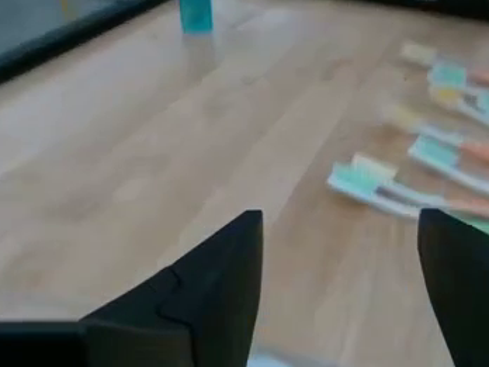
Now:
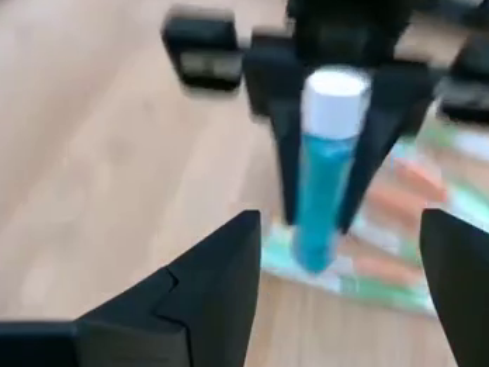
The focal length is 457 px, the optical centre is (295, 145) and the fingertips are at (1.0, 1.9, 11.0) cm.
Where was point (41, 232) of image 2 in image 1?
[138, 159]
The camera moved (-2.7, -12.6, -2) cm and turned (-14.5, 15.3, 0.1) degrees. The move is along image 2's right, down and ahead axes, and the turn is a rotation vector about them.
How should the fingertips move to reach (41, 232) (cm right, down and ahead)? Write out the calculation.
In image 1: (138, 159)
Lens distortion: small
Corrected for the turn = (138, 159) rotated by (14.5, -15.3, -0.1) degrees = (-24, 35)
Shift in y = 35 - 232 = -197 px
Pixels from centre = 35 - 145 = -110 px
Depth = (focal length * move down - pixels from centre * move ahead) / shift = (457 * (-12.6) - (-110) * (-2)) / (-197) = (-5758.2 - 220) / (-197) = -5978.2 / (-197) = 30.3 cm
Right of the camera ≈ -17.0 cm
Down from the camera ≈ 5.9 cm
Offset = (right, down, depth) - fingertips = (-17.0, 5.9, 30.3) - (1.0, 1.9, 11.0) = (-18.0, 4.0, 19.3) cm
Between the fingers? no
